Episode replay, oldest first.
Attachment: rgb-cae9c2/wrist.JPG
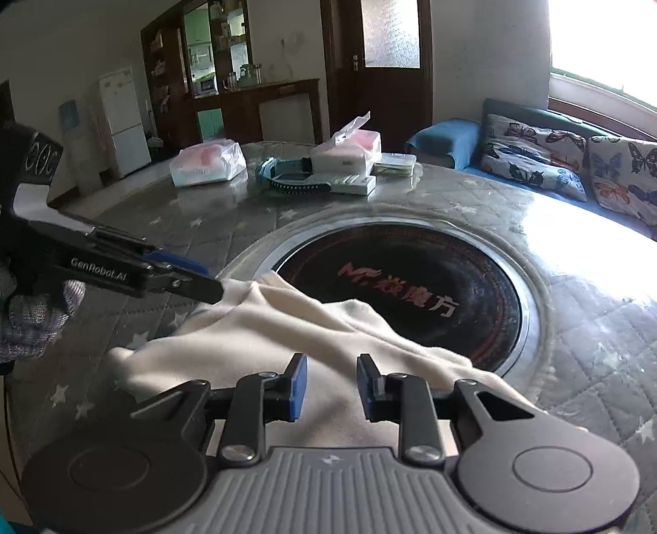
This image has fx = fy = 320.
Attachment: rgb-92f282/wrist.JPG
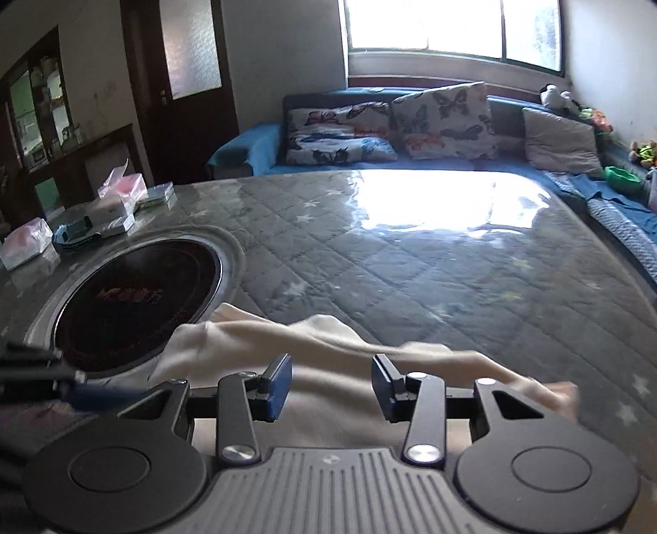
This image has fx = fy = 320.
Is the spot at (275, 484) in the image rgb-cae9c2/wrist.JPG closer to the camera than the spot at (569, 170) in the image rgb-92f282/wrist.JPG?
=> Yes
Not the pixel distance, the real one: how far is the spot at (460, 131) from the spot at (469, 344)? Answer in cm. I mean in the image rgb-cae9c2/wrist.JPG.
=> 147.4
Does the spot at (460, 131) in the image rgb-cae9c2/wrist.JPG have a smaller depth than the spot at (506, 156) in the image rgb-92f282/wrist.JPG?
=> Yes
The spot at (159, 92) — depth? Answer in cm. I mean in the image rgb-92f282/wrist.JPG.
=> 213.0
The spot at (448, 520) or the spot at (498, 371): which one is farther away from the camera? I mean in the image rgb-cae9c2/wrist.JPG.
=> spot at (498, 371)
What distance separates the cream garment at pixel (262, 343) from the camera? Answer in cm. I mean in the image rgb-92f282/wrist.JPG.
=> 21.1
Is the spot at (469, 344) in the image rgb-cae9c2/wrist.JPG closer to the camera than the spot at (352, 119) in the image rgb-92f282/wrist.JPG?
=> Yes
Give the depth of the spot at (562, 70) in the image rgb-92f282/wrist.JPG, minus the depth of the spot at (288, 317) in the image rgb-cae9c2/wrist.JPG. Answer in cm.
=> 173.8
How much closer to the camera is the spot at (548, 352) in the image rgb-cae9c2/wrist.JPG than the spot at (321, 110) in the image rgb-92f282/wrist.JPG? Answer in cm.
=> 158.4
